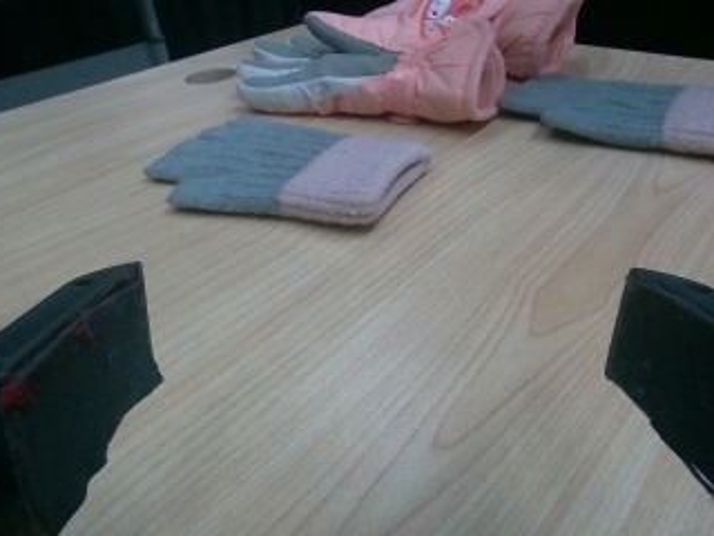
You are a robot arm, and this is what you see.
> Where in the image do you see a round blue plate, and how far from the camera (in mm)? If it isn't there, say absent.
absent
> Is the spot at <297, 443> or is the spot at <132, 376> the farther one from the camera? Reply in plain English.
The more distant is the spot at <297, 443>.
> Give a pixel on a pink cuff, and its distance along the optical axis in mm. If it isn't there, say absent.
<358, 177>, 243 mm
